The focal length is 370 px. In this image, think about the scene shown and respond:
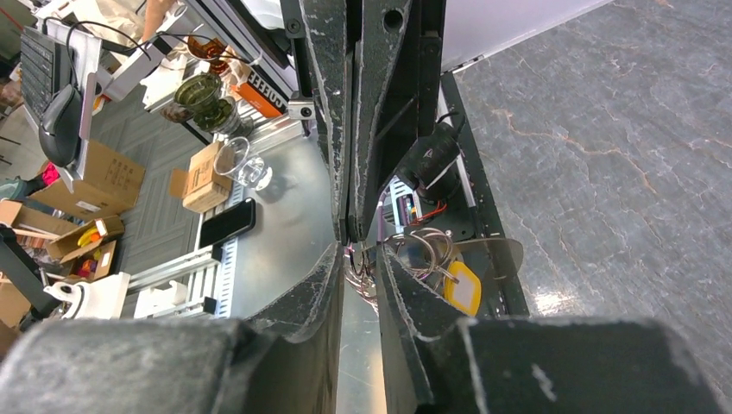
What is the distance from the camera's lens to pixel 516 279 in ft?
1.575

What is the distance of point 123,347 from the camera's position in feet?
0.107

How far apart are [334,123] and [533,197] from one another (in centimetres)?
45.5

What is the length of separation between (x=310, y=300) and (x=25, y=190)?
347.1cm

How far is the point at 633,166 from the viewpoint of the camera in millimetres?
475

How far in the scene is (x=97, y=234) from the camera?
2.406 meters

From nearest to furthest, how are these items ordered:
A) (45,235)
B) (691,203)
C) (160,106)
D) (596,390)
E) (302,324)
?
1. (596,390)
2. (302,324)
3. (691,203)
4. (160,106)
5. (45,235)

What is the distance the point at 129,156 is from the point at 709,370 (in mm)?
3602

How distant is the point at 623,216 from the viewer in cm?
45.5

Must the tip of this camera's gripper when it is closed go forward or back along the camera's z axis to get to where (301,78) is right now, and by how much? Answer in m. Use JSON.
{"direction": "forward", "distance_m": 0.044}

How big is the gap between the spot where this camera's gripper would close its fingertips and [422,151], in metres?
0.341

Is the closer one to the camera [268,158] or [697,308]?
[697,308]

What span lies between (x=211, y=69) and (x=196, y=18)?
0.382 meters

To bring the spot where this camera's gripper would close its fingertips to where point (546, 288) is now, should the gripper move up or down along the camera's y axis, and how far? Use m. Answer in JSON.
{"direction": "down", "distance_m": 0.082}

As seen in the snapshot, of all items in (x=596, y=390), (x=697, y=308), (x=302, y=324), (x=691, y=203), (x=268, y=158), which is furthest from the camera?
(x=268, y=158)

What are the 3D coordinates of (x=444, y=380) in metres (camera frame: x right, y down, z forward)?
(0.008, 0.018, 0.039)

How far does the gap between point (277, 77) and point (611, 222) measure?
24.75 inches

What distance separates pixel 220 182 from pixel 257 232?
0.162 m

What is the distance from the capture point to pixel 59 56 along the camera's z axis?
484mm

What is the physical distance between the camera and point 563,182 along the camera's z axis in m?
0.508

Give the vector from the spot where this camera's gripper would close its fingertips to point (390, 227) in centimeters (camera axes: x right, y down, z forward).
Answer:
(4.4, 1.4, 45.1)

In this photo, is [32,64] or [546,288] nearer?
[546,288]

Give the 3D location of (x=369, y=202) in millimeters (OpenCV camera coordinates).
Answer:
(2, -2, 139)

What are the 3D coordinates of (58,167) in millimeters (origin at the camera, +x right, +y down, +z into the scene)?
(-409, -54, 491)

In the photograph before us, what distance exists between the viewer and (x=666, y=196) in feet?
1.453

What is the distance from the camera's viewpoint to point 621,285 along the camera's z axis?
1.389 ft

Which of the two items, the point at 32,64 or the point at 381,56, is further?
the point at 32,64
